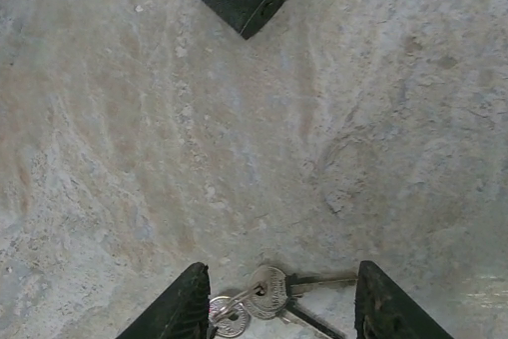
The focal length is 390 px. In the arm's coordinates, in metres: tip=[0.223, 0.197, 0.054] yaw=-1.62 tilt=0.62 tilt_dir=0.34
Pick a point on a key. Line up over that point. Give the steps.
Key: pixel (270, 292)
Where the gripper would land: (315, 252)
Error right in the image ≈ -0.016 m
Error up in the image ≈ -0.015 m
Image right, in the arm's axes = (cos(yaw), sin(yaw)) = (cos(-1.62), sin(-1.62)) = (-0.049, -0.999)
Image up, in the arm's axes = (-sin(yaw), cos(yaw)) = (0.999, -0.049)
Move = error right × image right + error up × image up = -0.016 × (-0.049, -0.999) + (-0.015) × (0.999, -0.049) = (-0.014, 0.017) m
New position = tip + move = (0.223, 0.197) + (-0.014, 0.017) = (0.209, 0.214) m
Distance to move = √((-0.014)² + 0.017²) = 0.022 m
Lined up to begin with (within 0.02 m)? 0.022 ≥ 0.02, so no
